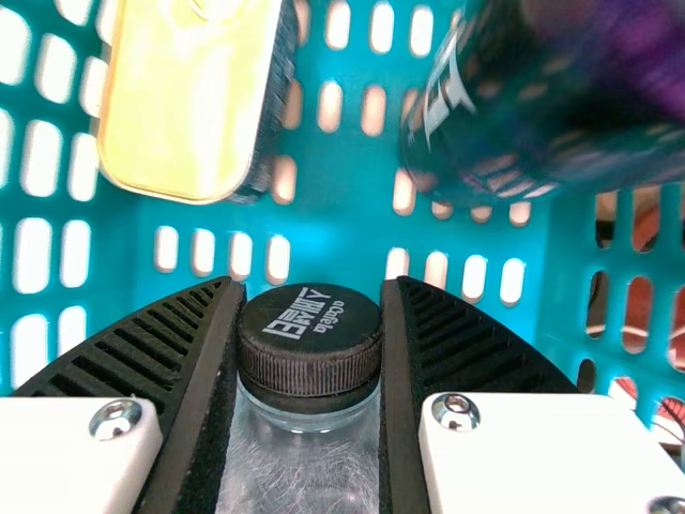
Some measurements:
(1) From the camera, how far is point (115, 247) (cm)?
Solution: 18.3cm
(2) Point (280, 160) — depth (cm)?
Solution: 19.3cm
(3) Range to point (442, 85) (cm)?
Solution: 10.0cm
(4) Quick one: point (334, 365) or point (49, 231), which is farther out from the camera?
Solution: Point (49, 231)
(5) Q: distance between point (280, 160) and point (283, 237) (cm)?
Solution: 3.6cm
